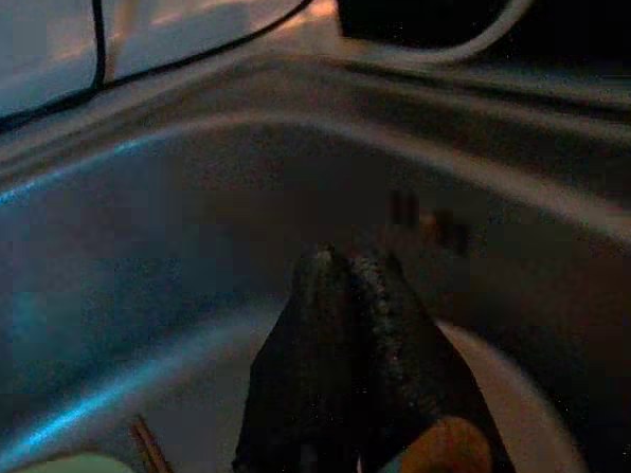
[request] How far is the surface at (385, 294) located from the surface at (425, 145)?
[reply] around 11 centimeters
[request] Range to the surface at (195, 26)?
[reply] around 34 centimeters
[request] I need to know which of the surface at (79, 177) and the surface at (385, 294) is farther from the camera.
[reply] the surface at (79, 177)
